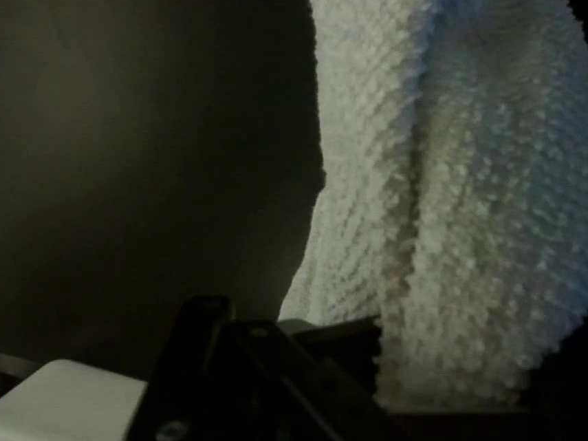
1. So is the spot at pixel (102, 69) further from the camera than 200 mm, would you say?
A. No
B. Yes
B.
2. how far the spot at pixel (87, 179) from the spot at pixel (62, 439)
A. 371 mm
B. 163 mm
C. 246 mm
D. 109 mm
B.
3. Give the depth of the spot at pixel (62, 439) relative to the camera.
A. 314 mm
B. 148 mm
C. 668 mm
A.
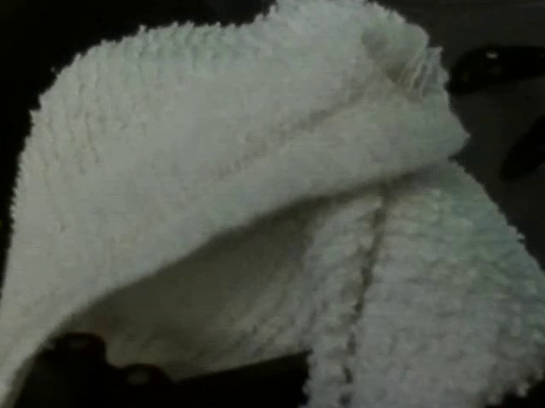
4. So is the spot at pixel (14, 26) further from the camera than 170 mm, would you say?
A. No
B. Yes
B.
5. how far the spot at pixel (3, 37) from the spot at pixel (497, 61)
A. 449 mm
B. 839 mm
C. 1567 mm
C.
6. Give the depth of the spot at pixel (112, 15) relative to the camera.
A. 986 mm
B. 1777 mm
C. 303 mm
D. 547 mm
C.
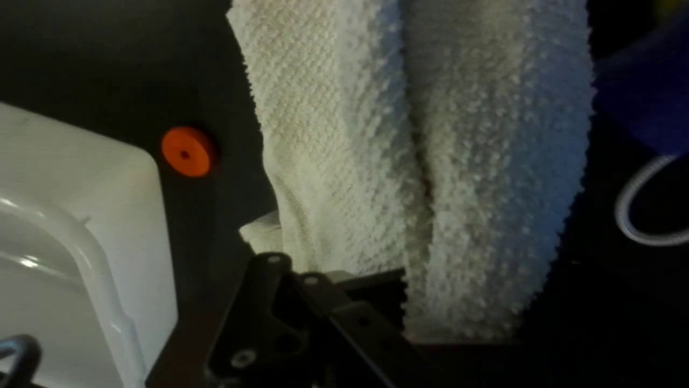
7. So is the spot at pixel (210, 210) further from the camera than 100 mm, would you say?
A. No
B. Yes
B.
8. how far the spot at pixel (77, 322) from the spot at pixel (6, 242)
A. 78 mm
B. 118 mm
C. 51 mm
B.
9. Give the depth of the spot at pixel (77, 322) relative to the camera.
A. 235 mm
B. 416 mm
B.
